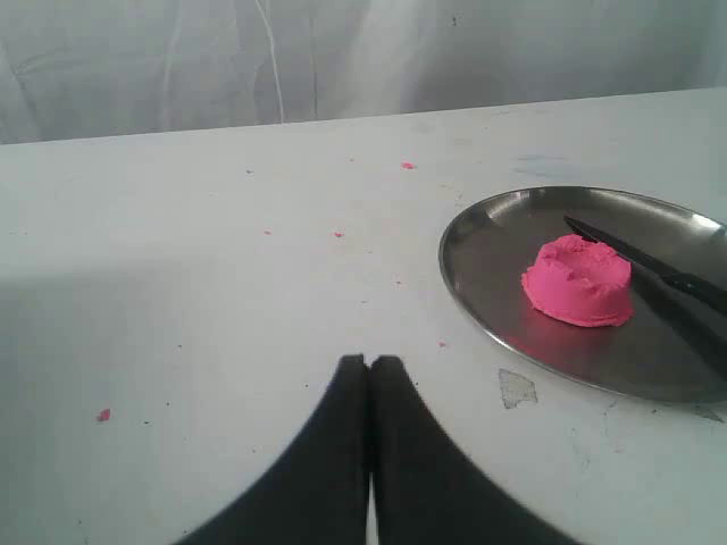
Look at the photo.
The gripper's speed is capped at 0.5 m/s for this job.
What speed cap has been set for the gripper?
0.5 m/s
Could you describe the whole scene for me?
A white work surface with scattered pink specks fills most of the view, with pale sheeting behind it. On the right, a round grey metal pan holds a bright pink molded lump and a long black utensil. Dark gripper fingers reach in from the bottom edge.
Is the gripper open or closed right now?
Closed
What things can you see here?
Table, metal pan, pink lump, black utensil, dark gripper, pale sheeting
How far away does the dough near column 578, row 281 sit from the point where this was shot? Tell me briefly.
Roughly 0.382 metres from the viewpoint.
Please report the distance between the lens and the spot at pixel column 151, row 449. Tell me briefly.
0.309 metres or so.
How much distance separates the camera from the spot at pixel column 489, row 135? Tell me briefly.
0.678 metres.
